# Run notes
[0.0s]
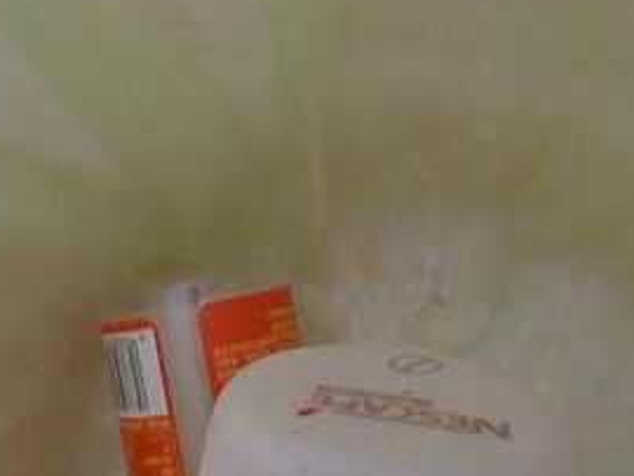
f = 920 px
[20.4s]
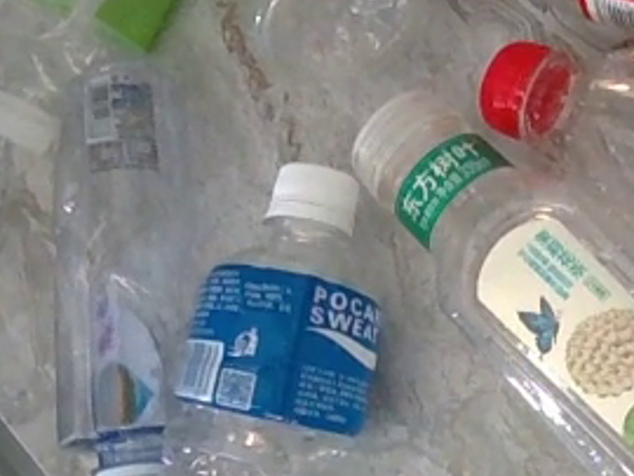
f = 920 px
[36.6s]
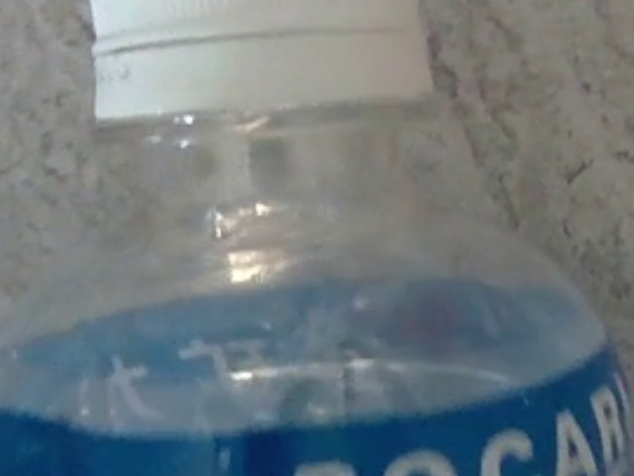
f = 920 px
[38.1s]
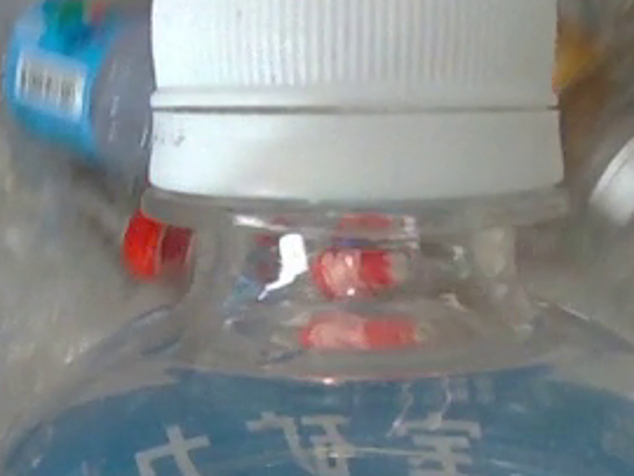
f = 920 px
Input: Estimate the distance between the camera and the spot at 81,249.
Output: 43.3 cm.
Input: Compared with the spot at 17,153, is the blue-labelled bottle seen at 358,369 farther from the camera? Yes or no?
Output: No.
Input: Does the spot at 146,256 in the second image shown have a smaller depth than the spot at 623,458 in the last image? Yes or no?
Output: No.
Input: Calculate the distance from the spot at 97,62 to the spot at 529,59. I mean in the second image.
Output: 23.1 cm.
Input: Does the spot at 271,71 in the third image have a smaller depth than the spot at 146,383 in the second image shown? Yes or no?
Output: Yes.
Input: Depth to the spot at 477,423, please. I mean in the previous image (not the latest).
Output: 6.7 cm.
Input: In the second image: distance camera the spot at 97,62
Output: 44.3 cm.
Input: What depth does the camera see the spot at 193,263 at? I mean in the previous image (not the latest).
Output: 7.9 cm.
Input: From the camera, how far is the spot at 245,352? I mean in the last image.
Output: 7.7 cm.
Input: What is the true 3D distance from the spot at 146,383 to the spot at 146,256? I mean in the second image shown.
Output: 5.1 cm.
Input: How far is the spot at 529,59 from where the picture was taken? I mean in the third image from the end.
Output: 29.4 cm.
